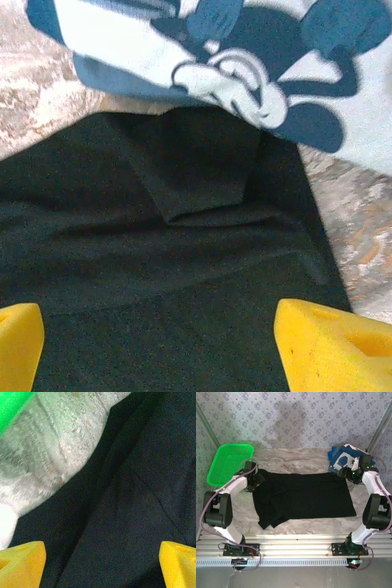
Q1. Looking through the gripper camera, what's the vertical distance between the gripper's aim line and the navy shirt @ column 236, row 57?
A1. 68mm up

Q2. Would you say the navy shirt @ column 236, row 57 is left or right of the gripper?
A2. Right

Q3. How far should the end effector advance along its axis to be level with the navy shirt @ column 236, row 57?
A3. ~57mm

